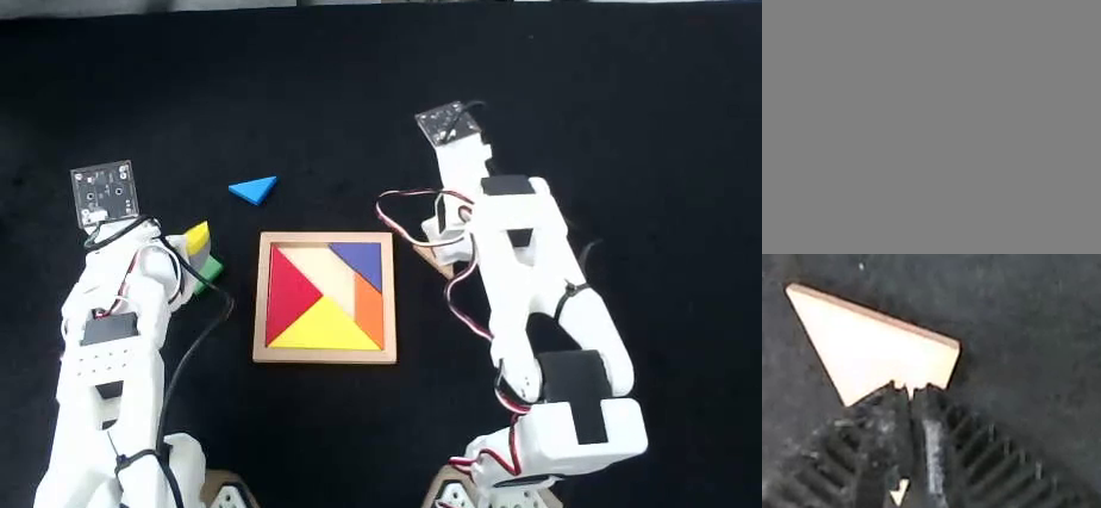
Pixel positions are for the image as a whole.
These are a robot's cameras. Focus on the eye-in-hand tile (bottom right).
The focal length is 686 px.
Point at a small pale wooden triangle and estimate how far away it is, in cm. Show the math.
Pixel: (870, 339)
Opposite edges: (843, 402), (876, 311)
Apparent size = √((876 − 843)² + (402 − 311)²) = 97 px
Real size ≈ 2.0 cm
Depth = focal length × real size / apparent size = 686 × 2.0 / 97 = 14.1 cm
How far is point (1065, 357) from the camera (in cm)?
14.0
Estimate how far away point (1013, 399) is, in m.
0.141
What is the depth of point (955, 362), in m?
0.138
